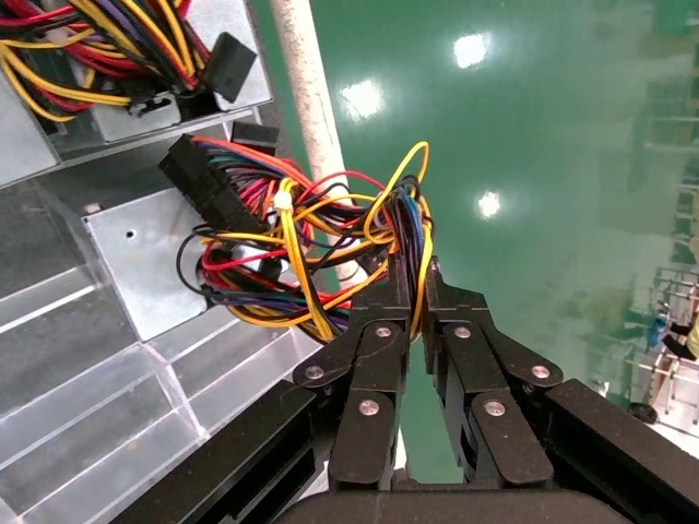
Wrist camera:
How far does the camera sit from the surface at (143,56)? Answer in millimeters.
155 millimeters
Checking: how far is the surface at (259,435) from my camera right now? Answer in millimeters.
85 millimeters
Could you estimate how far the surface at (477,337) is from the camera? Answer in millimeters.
112 millimeters
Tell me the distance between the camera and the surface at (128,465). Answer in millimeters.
360 millimeters
